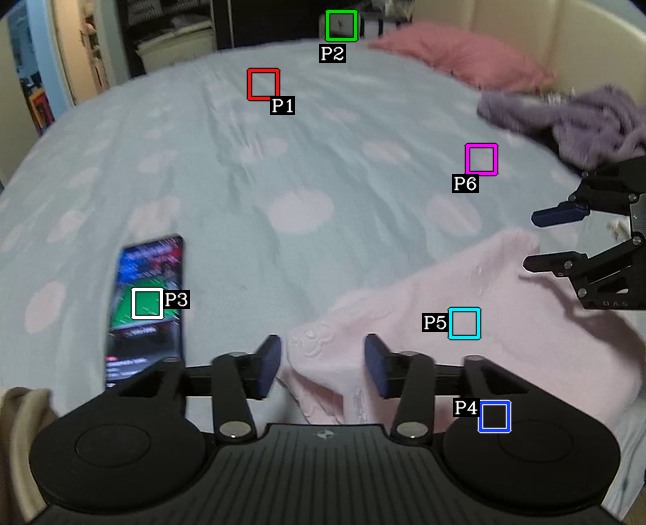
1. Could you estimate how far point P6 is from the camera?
43.0cm
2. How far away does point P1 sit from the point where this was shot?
64.1cm
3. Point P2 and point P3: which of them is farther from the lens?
Point P2
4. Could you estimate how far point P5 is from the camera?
20.4cm
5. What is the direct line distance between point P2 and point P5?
204.3cm
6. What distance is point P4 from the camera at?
5.8cm
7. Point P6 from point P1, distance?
54.5cm
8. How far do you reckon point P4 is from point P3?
26.6cm
